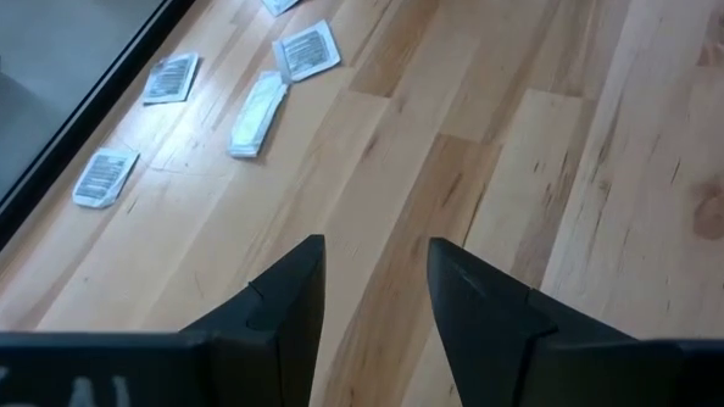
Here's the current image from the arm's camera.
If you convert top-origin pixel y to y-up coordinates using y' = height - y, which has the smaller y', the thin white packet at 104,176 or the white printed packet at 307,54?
the thin white packet
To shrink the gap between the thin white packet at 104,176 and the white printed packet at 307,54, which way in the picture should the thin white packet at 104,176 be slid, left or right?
right
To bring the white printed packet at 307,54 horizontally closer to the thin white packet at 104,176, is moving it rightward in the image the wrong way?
yes
